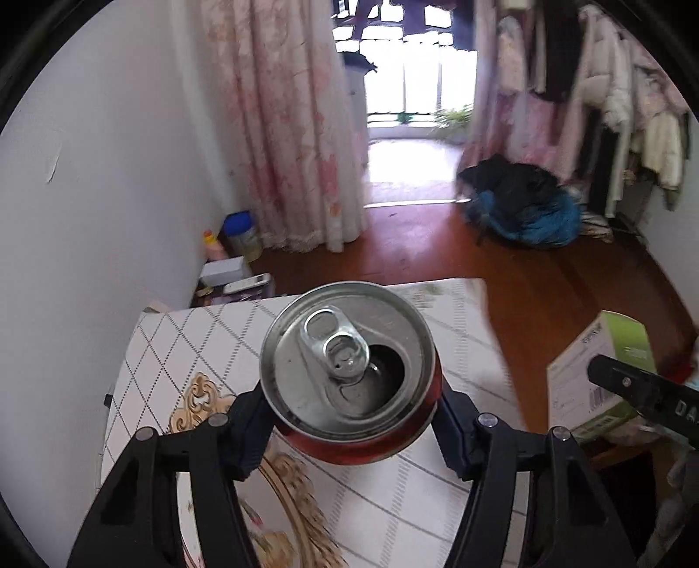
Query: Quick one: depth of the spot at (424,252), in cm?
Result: about 106.9 centimeters
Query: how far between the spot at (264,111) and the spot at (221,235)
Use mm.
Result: about 618 millimeters
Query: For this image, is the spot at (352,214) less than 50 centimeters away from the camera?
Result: no
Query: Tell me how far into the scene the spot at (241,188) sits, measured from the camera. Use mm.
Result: about 1151 millimeters
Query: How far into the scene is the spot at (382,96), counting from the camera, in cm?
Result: about 197.6 centimeters
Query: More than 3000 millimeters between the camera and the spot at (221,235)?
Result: no
